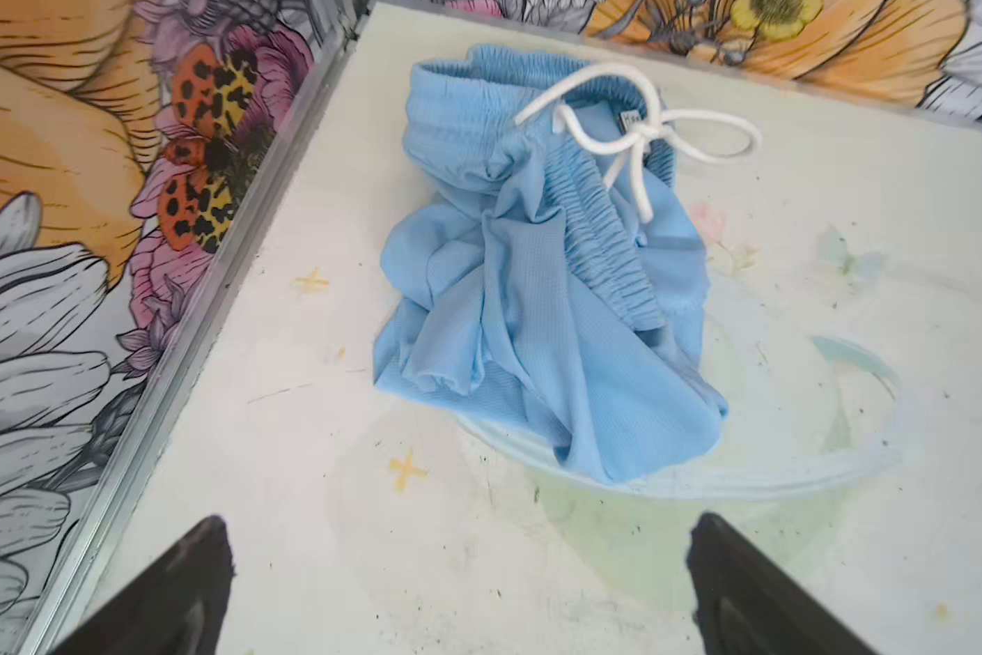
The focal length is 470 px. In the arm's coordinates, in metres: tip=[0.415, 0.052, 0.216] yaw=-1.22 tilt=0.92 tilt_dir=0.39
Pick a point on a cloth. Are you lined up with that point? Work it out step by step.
Cloth: pixel (540, 280)
Spot straight below the gripper: (476, 534)
Error right in the picture ~ 0.036 m
Error up in the picture ~ 0.108 m
Picture right, in the arm's axes = (cos(yaw), sin(yaw)) = (cos(-1.22), sin(-1.22)) = (0.344, -0.939)
Picture up, in the arm's axes = (-sin(yaw), cos(yaw)) = (0.939, 0.344)
Move = error right * picture right + error up * picture up = 0.036 * (0.344, -0.939) + 0.108 * (0.939, 0.344) = (0.114, 0.003) m
Goal = tip + move = (0.415, 0.052) + (0.114, 0.003) = (0.529, 0.055) m
Distance to move = sqrt(0.114**2 + 0.003**2) = 0.114 m
Lined up (within 0.02 m)? 0.114 >= 0.02, so no
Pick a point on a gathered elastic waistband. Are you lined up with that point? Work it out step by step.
Gathered elastic waistband: pixel (599, 238)
Spot straight below the gripper: (476, 534)
Error right in the picture ~ 0.069 m
Error up in the picture ~ 0.130 m
Picture right, in the arm's axes = (cos(yaw), sin(yaw)) = (cos(-1.22), sin(-1.22)) = (0.344, -0.939)
Picture up, in the arm's axes = (-sin(yaw), cos(yaw)) = (0.939, 0.344)
Move = error right * picture right + error up * picture up = 0.069 * (0.344, -0.939) + 0.130 * (0.939, 0.344) = (0.146, -0.020) m
Goal = tip + move = (0.415, 0.052) + (0.146, -0.020) = (0.561, 0.032) m
Distance to move = sqrt(0.146**2 + (-0.020)**2) = 0.147 m
Lined up (within 0.02 m)? 0.147 >= 0.02, so no
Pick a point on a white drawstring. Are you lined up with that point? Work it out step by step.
White drawstring: pixel (643, 128)
Spot straight below the gripper: (476, 534)
Error right in the picture ~ 0.092 m
Error up in the picture ~ 0.175 m
Picture right, in the arm's axes = (cos(yaw), sin(yaw)) = (cos(-1.22), sin(-1.22)) = (0.344, -0.939)
Picture up, in the arm's axes = (-sin(yaw), cos(yaw)) = (0.939, 0.344)
Move = error right * picture right + error up * picture up = 0.092 * (0.344, -0.939) + 0.175 * (0.939, 0.344) = (0.196, -0.026) m
Goal = tip + move = (0.415, 0.052) + (0.196, -0.026) = (0.611, 0.026) m
Distance to move = sqrt(0.196**2 + (-0.026)**2) = 0.198 m
Lined up (within 0.02 m)? 0.198 >= 0.02, so no
